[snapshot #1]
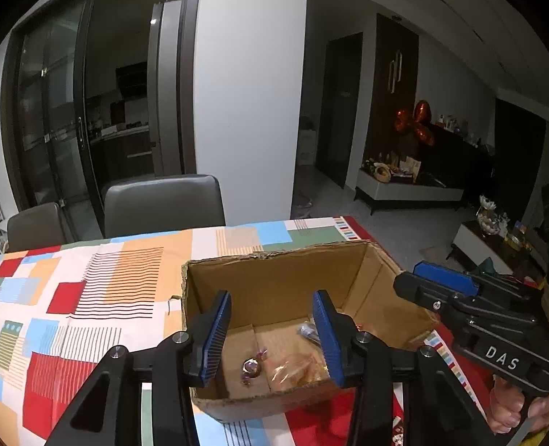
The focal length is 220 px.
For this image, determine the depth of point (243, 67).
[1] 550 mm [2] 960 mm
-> [2]
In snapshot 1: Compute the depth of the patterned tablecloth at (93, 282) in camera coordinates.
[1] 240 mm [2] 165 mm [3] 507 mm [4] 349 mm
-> [4]
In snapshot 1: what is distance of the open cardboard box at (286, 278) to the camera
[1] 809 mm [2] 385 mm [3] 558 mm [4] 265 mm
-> [4]
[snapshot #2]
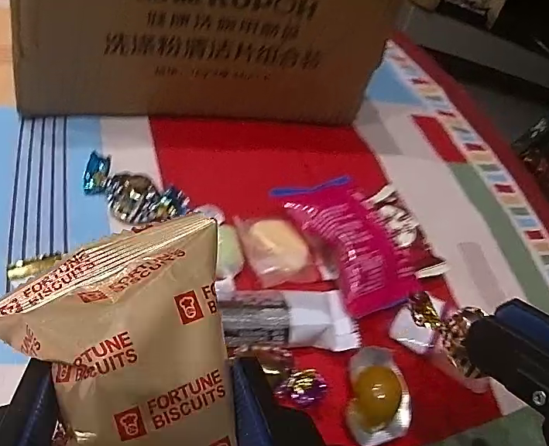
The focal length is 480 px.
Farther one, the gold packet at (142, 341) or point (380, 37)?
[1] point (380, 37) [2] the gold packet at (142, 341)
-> [1]
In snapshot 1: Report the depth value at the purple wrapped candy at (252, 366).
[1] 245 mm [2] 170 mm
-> [1]
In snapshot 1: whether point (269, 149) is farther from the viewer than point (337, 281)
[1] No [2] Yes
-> [2]
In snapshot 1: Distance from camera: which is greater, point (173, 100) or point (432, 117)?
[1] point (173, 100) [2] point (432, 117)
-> [2]
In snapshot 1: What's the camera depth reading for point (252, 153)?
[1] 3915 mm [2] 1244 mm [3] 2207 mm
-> [2]
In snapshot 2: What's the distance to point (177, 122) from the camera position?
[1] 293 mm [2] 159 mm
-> [1]
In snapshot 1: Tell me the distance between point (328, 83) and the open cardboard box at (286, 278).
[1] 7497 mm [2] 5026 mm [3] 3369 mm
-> [3]
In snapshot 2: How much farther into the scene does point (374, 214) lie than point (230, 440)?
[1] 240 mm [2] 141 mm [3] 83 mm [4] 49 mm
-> [2]
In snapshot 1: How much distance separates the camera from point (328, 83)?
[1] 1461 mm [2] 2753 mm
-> [2]
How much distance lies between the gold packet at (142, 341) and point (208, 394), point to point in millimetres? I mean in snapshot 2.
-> 20 mm
